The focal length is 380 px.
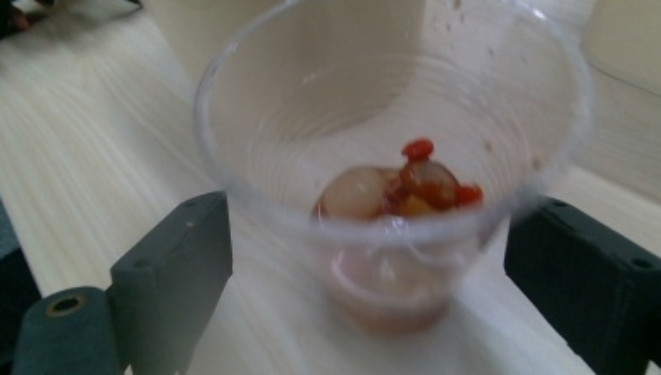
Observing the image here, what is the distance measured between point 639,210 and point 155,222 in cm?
22.3

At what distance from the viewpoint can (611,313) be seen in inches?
2.59

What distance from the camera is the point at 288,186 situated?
173mm

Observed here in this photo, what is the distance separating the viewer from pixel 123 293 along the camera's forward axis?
0.065 m

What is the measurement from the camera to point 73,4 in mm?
368

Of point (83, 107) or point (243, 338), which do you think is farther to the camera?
point (83, 107)

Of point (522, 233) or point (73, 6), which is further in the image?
point (73, 6)

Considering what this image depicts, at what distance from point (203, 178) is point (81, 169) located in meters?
0.090

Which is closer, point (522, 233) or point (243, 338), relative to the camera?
point (522, 233)

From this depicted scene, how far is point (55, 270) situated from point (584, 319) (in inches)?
9.15

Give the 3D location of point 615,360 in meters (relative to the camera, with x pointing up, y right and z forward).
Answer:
(-0.032, 0.052, 0.067)

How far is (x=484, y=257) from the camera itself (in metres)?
0.150

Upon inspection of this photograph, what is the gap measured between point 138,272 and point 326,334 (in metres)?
0.099

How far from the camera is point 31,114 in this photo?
28.0 cm

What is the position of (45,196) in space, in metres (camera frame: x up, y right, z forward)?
(-0.006, -0.175, 0.231)

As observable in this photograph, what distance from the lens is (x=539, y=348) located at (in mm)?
126

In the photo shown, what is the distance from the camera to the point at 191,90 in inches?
10.33
